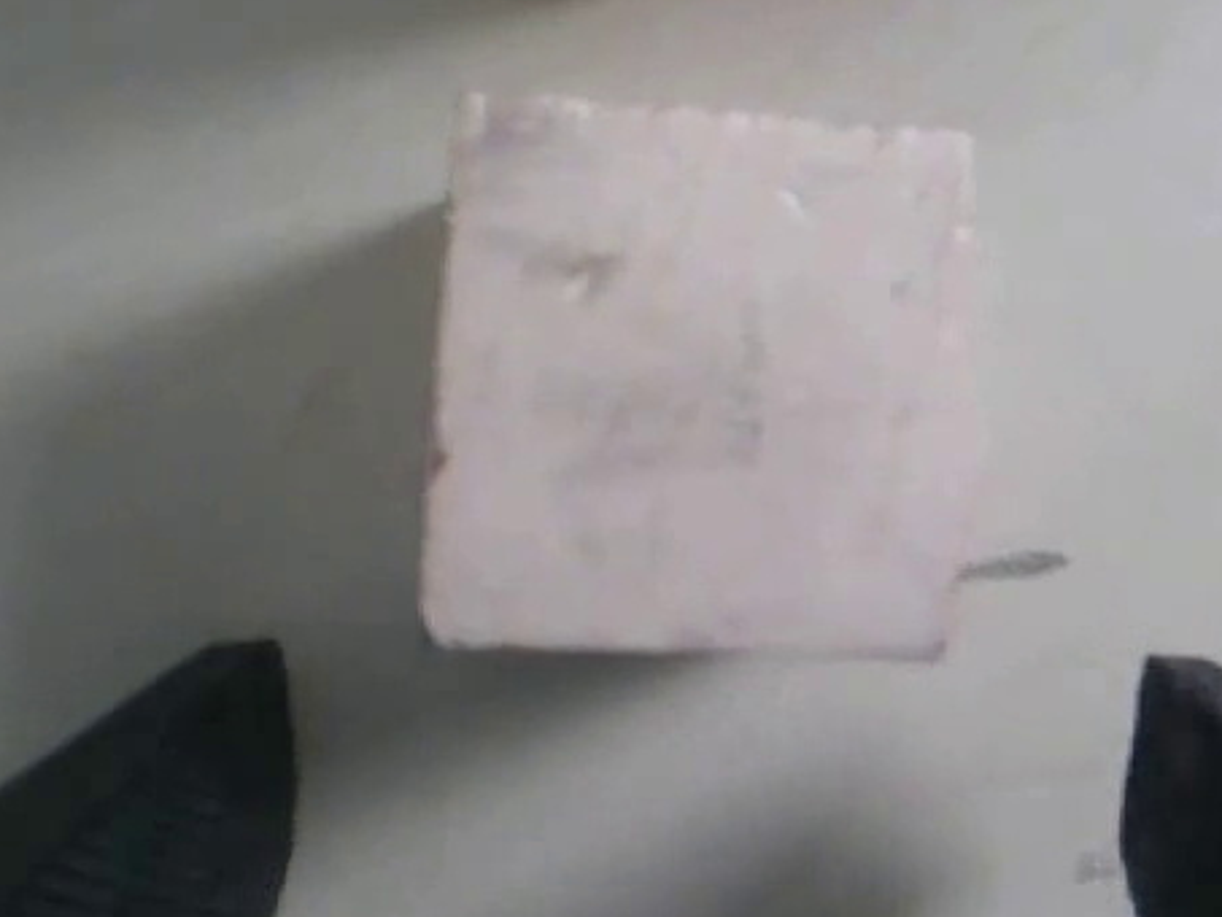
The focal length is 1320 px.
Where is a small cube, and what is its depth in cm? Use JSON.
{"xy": [708, 424], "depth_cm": 9.5}
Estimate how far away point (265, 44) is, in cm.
12.9
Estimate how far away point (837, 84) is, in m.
0.14
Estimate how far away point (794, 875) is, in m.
0.13
